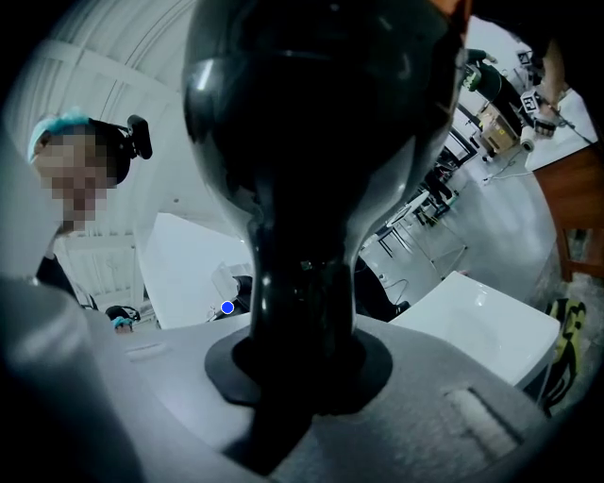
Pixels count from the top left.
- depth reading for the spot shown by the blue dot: 110.9 centimeters.
